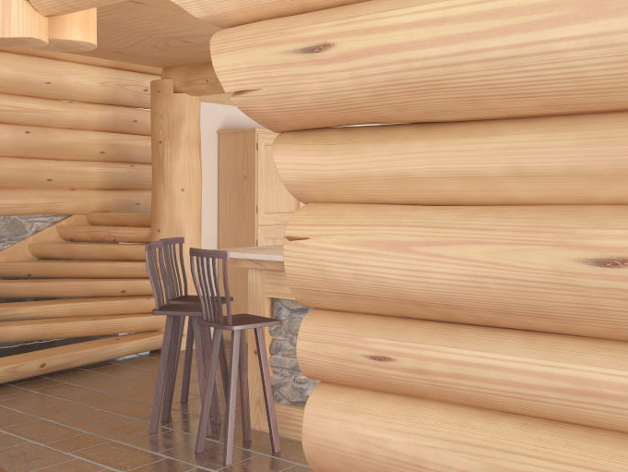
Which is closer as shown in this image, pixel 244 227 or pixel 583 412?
pixel 583 412

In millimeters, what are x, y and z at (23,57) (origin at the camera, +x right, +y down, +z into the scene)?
(-3171, -1941, 8649)

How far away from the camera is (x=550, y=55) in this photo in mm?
2742

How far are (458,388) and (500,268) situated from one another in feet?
1.59

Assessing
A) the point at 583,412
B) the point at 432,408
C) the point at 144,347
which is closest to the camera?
the point at 583,412

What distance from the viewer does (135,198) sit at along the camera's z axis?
995cm

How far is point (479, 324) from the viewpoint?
314 centimetres

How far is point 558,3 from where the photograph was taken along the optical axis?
273cm

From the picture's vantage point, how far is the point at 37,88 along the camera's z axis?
28.6 ft

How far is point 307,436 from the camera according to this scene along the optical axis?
11.3 feet

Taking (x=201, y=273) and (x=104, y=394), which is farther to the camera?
(x=104, y=394)

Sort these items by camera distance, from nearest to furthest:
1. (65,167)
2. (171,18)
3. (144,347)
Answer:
1. (171,18)
2. (144,347)
3. (65,167)

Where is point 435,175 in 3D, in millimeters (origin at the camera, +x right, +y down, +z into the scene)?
(464, -231, 3163)

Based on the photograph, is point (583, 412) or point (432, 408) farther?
point (432, 408)

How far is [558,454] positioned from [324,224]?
1.22 metres

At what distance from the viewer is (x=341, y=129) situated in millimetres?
3530

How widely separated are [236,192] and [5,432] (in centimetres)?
425

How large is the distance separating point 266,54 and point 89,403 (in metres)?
4.03

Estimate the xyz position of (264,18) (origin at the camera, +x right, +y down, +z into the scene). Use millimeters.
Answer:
(-230, -1003, 3732)

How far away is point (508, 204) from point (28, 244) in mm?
6960

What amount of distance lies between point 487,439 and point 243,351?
2.71 m

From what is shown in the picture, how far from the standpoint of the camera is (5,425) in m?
5.83

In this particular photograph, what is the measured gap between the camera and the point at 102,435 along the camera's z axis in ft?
18.5
